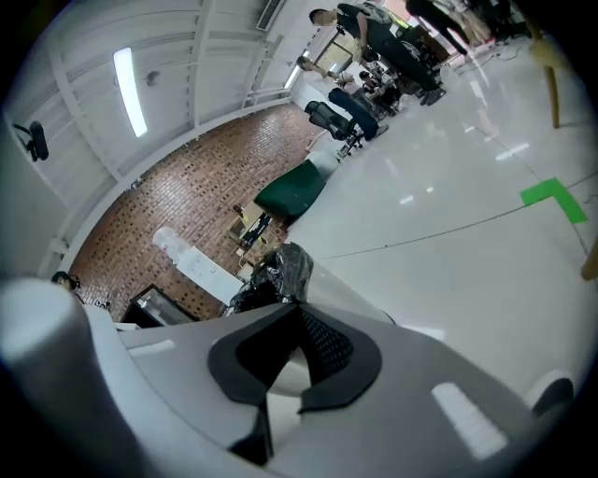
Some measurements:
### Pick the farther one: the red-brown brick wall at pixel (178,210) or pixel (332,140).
pixel (332,140)

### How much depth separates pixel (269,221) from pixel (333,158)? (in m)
0.67 m

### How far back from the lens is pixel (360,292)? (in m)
0.42 m

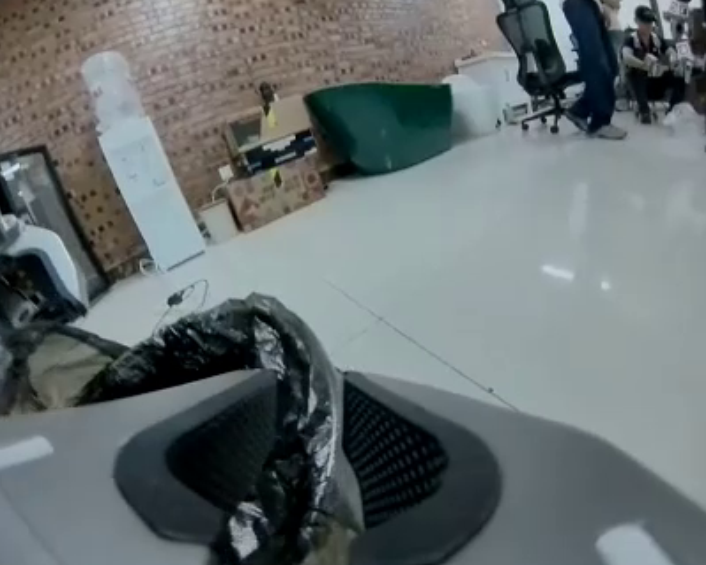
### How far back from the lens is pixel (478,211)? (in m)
0.96 m

